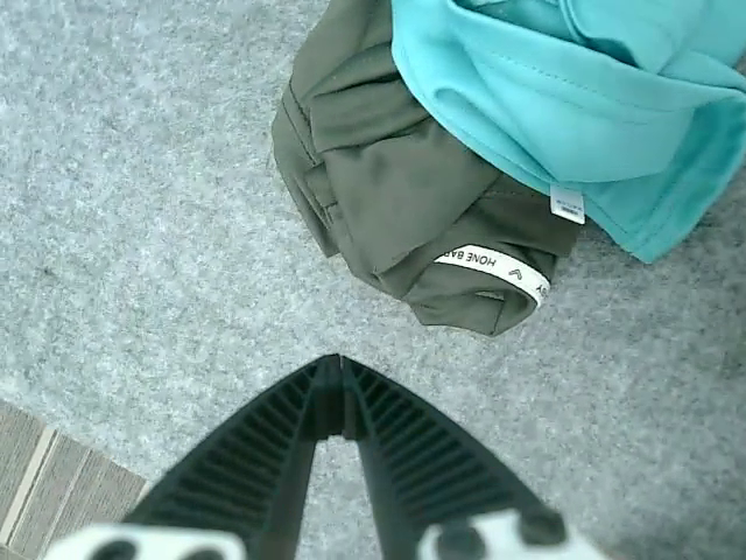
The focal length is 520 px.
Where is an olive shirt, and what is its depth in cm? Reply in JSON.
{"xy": [385, 188], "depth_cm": 19.9}
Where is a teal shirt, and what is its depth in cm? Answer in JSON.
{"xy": [560, 82], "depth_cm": 16.5}
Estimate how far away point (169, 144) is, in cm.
24.4
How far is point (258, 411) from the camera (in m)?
0.108
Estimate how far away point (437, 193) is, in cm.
19.9
